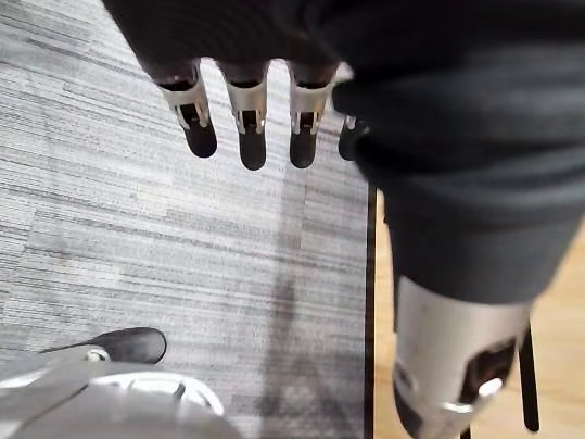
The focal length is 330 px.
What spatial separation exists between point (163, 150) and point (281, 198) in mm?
244

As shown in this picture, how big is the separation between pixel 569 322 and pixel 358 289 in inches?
15.83

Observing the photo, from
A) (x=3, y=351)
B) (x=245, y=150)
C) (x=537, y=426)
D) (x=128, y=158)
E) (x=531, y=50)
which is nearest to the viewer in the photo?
(x=531, y=50)

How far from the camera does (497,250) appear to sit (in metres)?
0.06

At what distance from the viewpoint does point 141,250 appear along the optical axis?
0.56 meters

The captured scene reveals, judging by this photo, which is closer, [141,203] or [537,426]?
[537,426]

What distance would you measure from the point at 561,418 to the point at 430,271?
1.300 feet

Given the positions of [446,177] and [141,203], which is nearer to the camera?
[446,177]

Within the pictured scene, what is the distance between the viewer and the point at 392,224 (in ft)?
0.23

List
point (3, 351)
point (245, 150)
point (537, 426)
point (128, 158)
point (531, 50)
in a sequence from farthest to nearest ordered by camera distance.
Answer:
1. point (128, 158)
2. point (3, 351)
3. point (537, 426)
4. point (245, 150)
5. point (531, 50)

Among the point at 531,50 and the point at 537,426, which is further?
the point at 537,426

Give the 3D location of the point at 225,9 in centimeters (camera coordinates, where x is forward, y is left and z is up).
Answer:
(7.5, 1.5, 4.6)

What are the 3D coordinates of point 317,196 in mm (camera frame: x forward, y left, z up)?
(728, -55, 50)

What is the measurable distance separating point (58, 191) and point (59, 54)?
25.1 cm

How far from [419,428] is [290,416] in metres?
0.58

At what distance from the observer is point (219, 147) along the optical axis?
0.66m

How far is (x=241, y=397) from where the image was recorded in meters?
0.56

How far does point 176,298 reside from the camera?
0.56 m

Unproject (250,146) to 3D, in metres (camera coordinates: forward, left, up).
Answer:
(0.180, 0.023, 0.039)

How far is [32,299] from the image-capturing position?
0.48m

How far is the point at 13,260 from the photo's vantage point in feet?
1.59

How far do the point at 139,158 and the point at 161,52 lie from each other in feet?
1.84

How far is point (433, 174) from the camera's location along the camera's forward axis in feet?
0.19
